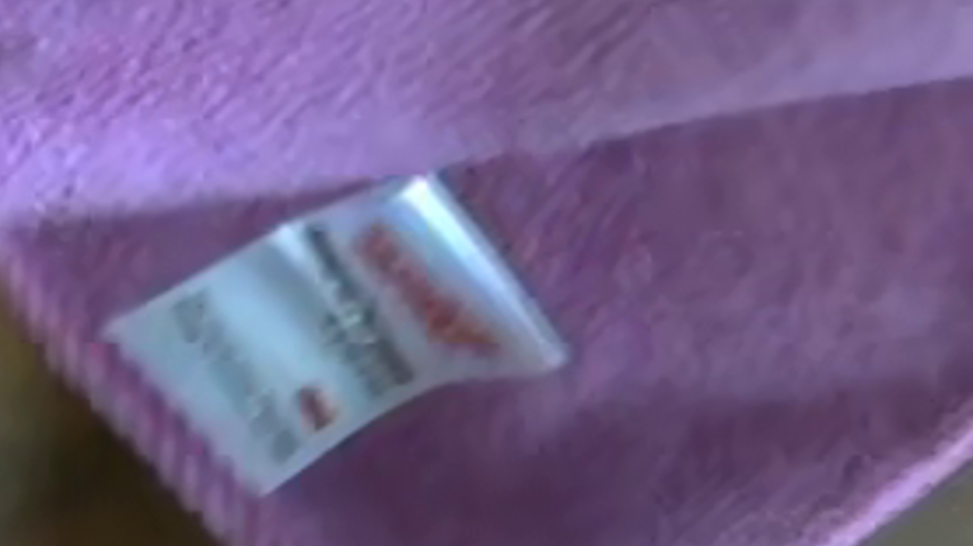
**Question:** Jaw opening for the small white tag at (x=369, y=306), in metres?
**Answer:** 0.021 metres or so.

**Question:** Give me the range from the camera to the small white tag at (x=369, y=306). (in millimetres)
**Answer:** 108 millimetres, roughly.

